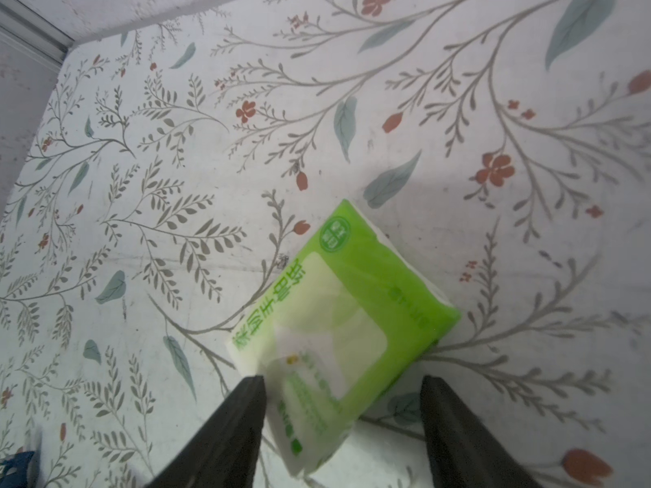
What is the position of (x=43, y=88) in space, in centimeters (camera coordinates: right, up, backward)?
(-37.8, 19.5, -38.7)

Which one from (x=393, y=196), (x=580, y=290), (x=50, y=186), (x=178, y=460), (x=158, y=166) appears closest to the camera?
(x=178, y=460)

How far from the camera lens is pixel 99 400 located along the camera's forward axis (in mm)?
177

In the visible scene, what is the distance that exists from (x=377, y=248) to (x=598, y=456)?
8.6cm

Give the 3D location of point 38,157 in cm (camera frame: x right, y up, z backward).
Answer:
(-28.9, 8.2, -29.2)

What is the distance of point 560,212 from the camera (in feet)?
0.298

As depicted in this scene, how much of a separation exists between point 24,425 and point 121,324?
0.360ft

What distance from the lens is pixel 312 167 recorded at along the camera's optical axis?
0.141 meters

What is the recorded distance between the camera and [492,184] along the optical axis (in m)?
0.102

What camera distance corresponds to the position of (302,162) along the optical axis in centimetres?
14.5

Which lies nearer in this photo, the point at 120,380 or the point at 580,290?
the point at 580,290

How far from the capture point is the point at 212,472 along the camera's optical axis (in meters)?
0.063

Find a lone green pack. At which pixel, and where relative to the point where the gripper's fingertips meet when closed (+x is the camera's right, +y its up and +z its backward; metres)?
(348,304), offset (0.001, 0.031, 0.009)

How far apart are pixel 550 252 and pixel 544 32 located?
85mm

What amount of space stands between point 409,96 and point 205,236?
0.132 m

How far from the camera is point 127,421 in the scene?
163 millimetres

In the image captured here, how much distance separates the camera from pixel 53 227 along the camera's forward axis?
0.247 m

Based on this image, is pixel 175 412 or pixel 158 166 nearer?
pixel 175 412
